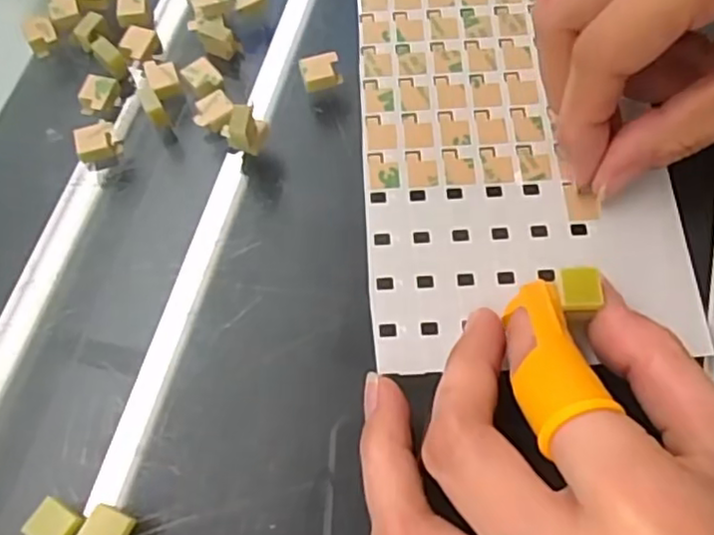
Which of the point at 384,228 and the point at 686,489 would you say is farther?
the point at 384,228

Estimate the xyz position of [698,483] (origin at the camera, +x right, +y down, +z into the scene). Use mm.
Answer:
(64, 40, 126)

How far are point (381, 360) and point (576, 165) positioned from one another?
8.1cm

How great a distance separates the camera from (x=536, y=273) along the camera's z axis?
19.8cm

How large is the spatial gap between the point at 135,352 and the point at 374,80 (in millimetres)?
800

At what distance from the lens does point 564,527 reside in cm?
13.0

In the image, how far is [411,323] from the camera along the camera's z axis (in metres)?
0.193

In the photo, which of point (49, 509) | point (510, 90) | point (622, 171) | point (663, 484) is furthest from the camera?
point (510, 90)

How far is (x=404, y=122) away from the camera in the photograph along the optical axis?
22.1 cm

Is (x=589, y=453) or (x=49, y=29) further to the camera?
(x=49, y=29)

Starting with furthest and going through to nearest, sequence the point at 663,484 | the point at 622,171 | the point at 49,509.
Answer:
the point at 622,171
the point at 49,509
the point at 663,484

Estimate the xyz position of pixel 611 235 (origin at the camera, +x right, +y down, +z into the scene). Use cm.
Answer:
(7.7, -1.0, 20.3)

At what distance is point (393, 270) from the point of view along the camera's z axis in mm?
200

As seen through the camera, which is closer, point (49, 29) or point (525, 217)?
point (525, 217)

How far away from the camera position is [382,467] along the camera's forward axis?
15.8cm

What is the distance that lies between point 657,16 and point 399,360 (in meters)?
0.110

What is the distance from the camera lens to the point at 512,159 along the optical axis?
214mm

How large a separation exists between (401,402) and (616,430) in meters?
0.056

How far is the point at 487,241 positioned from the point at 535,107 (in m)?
0.051

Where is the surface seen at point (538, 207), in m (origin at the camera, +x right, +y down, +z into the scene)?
(0.056, -0.019, 0.208)

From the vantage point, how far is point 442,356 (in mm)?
189

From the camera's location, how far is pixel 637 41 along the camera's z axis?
0.170 m

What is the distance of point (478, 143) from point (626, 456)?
11.7 centimetres
